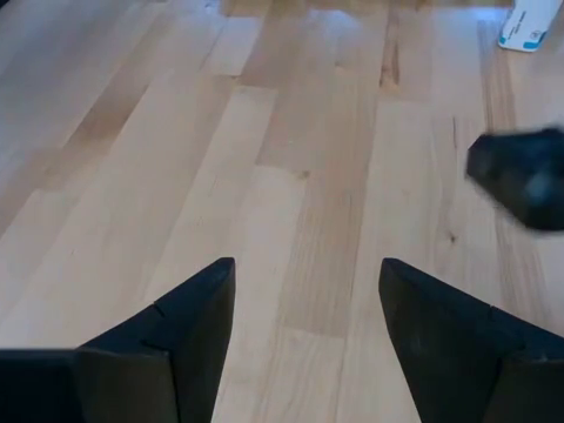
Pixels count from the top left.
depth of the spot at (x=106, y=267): 28.0 centimetres
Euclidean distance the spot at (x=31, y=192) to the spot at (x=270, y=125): 22.1 centimetres
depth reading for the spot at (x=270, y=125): 35.1 centimetres
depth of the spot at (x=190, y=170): 32.7 centimetres
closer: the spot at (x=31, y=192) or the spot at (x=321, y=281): the spot at (x=321, y=281)
